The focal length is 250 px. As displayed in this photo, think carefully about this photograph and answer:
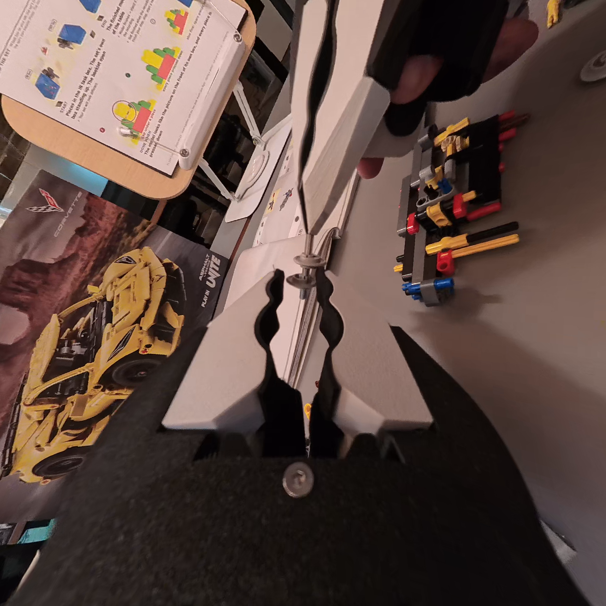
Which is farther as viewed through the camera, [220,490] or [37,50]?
[37,50]

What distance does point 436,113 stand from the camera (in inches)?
8.57

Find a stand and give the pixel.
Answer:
(218,129)

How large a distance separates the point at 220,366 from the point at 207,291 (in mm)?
380

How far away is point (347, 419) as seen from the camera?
71 millimetres

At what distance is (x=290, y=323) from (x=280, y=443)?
3.95 inches

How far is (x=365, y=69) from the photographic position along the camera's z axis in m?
0.088

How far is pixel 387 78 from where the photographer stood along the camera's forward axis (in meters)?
0.090

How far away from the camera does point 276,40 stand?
368.2cm

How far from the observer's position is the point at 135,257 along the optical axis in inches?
14.54

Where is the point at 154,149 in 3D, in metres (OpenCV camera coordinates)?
(-0.216, -0.223, 0.370)

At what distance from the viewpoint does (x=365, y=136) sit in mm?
104

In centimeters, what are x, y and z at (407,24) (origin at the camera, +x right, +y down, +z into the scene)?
(3.4, -9.1, 8.3)

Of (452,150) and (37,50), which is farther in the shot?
(37,50)

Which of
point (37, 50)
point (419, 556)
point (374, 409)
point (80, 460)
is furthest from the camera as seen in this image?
point (37, 50)

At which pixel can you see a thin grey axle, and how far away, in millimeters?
[308,241], 138 millimeters

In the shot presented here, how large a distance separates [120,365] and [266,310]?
1.107 ft

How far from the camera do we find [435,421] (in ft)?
0.211

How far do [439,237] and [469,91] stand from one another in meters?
0.078
